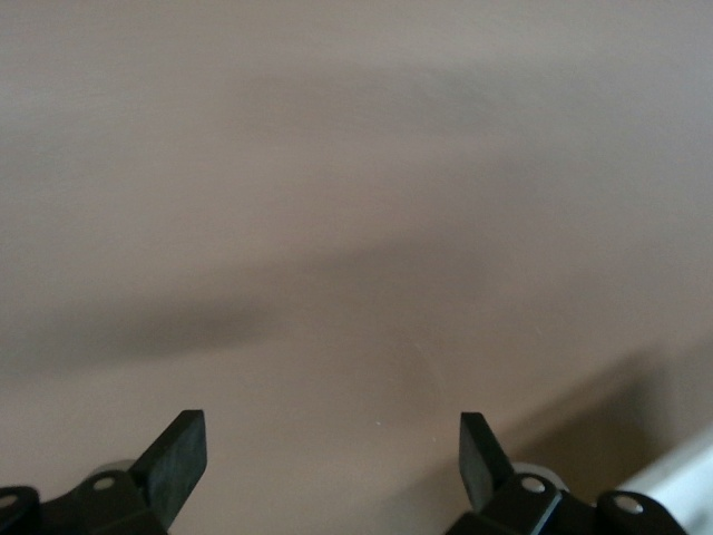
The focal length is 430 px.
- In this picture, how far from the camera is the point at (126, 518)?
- roughly 8.6 centimeters
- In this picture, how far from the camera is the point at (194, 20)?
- roughly 19.5 centimeters
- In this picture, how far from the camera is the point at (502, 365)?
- roughly 31.9 centimeters
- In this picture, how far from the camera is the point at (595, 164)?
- roughly 28.1 centimeters
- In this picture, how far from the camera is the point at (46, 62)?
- roughly 18.6 centimeters
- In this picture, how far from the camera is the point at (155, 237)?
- roughly 22.3 centimeters
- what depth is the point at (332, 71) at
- roughly 21.8 centimeters
